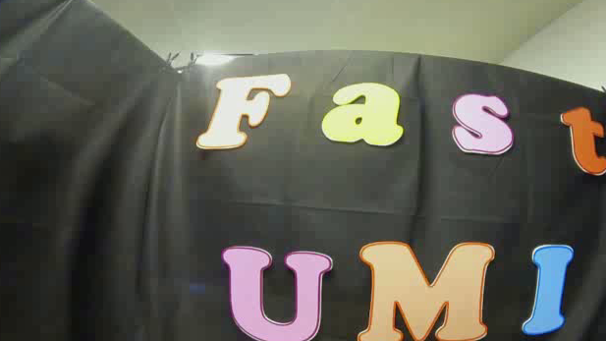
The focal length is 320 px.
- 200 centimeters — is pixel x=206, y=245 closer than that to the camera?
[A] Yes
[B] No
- A
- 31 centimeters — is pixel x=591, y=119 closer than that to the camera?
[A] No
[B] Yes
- A
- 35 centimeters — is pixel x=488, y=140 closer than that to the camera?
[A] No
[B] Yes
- A
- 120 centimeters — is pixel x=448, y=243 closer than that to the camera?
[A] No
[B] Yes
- B
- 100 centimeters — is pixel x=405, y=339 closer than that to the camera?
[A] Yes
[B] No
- A
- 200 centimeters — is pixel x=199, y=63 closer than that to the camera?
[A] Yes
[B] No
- A
